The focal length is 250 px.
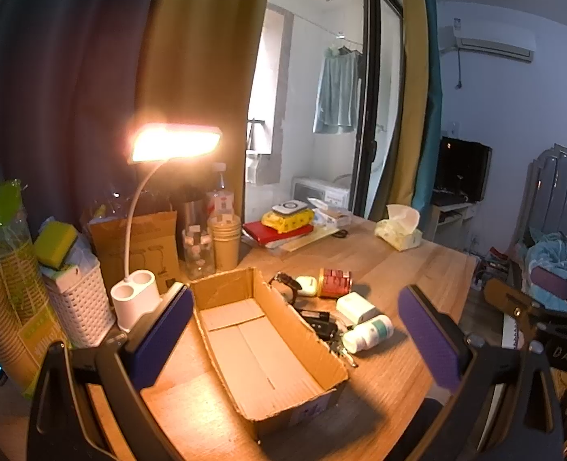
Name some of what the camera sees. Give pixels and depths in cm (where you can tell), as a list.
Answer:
- white charger block [355, 307]: 40.5 cm
- white earbud case [305, 285]
- lit desk lamp [173, 144]: 24.6 cm
- red tin [335, 283]: 44.6 cm
- white pill bottle [367, 334]: 32.9 cm

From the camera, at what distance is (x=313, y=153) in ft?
9.163

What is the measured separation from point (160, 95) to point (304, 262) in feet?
1.638

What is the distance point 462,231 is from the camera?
160.8cm

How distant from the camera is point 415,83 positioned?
102.4cm

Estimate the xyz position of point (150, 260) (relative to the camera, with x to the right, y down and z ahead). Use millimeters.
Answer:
(-243, 57, 405)

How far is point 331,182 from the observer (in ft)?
8.709

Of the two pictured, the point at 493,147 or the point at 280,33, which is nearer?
the point at 493,147

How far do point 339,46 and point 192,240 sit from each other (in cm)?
218.2

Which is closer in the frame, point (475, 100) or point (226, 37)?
point (226, 37)

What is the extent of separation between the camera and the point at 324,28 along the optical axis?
2.099 metres

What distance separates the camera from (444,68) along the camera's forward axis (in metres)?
1.563

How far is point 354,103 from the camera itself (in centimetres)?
177.3

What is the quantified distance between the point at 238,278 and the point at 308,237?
32.5 cm

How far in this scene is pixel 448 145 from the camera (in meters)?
1.605

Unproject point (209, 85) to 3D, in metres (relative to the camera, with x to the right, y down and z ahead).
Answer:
(-0.170, -0.325, 0.476)

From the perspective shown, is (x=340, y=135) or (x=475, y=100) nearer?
(x=475, y=100)

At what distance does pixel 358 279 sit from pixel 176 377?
1.367 feet
